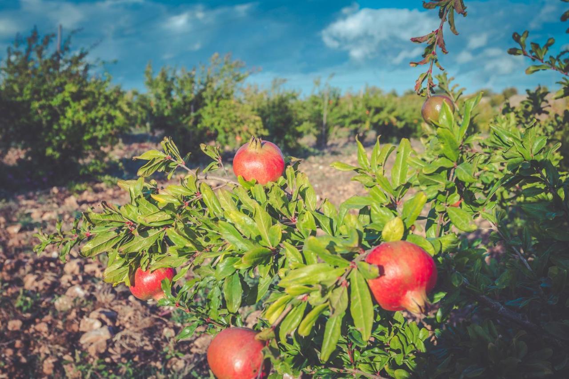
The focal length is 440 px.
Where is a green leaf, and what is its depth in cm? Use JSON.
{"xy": [361, 305], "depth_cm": 48.2}
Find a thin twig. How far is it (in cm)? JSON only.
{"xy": [209, 176], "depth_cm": 69.5}
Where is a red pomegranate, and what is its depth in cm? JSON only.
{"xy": [402, 276], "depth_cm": 47.9}
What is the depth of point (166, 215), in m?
0.664
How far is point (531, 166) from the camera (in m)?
0.678
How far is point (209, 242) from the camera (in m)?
0.660
